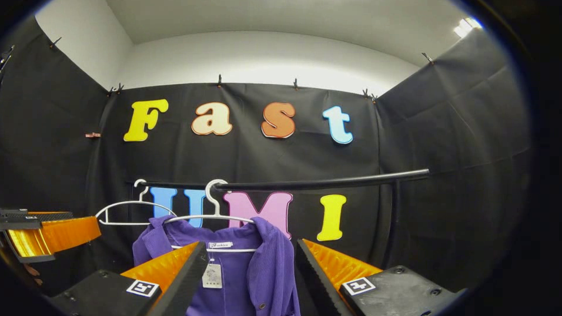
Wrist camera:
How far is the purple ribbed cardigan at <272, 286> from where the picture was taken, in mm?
371
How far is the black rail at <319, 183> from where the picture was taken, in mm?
314
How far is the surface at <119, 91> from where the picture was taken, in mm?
874
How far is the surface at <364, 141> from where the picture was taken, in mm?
1138
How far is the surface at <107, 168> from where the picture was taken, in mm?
742
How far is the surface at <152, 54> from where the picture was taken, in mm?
1374
